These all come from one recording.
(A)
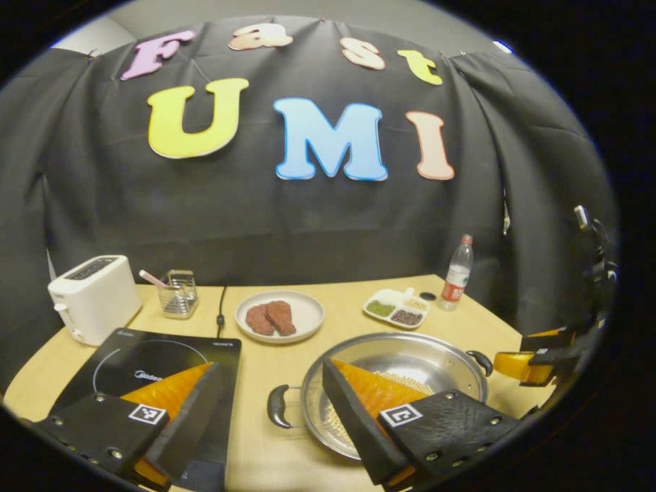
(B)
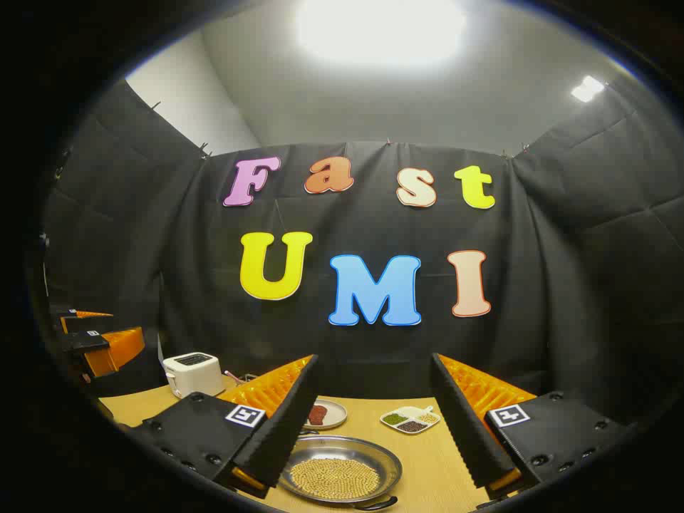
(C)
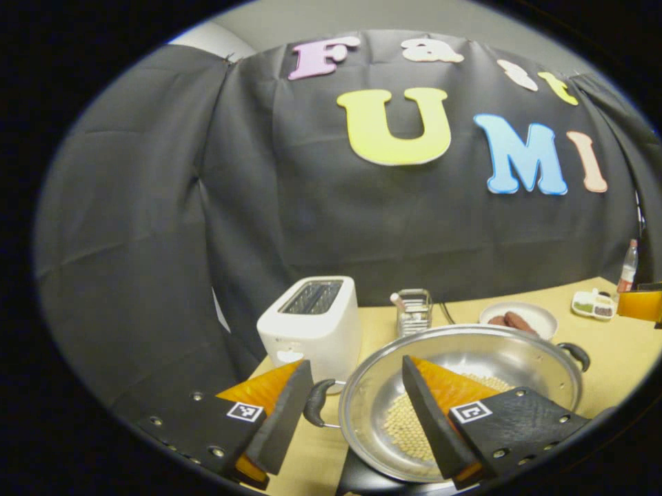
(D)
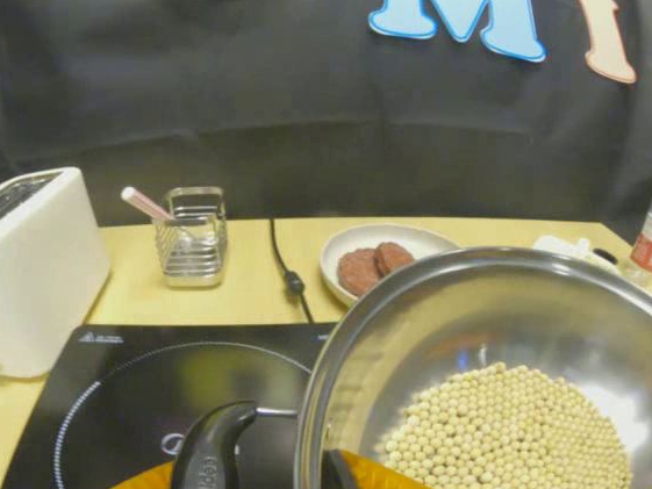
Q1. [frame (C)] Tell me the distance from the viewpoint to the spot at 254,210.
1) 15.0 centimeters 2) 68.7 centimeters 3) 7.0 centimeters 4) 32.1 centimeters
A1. 2

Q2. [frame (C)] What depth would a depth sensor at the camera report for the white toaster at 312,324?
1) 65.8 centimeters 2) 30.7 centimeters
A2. 2

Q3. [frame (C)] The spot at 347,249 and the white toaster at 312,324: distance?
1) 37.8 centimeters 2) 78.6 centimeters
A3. 1

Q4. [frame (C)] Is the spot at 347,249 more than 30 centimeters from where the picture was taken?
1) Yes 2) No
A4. 1

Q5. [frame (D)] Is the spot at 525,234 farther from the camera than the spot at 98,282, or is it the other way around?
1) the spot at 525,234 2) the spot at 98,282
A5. 1

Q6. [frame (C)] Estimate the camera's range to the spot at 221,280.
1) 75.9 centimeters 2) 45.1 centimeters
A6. 1

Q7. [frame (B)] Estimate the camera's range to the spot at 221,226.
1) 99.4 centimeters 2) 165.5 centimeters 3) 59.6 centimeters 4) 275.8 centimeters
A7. 1

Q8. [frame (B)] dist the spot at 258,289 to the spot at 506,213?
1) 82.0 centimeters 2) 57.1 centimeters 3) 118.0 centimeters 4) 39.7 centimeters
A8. 3

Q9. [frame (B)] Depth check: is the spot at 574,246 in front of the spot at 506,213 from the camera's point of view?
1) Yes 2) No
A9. 1

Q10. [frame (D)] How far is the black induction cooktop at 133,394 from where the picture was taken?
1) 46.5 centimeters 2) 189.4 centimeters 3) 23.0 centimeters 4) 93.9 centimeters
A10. 3

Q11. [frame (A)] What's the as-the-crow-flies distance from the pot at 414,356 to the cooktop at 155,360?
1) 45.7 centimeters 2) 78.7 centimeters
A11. 1

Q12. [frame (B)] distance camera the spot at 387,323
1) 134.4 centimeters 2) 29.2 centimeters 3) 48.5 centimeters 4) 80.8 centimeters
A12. 4

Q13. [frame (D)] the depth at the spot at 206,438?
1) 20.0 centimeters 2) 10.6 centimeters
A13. 2

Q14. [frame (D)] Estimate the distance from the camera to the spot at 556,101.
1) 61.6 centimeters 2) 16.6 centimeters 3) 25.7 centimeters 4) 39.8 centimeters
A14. 1

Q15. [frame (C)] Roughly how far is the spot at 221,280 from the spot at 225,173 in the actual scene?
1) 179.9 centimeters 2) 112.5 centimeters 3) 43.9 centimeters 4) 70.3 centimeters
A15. 3

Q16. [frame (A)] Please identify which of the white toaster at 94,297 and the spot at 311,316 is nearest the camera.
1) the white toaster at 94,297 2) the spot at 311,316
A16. 1

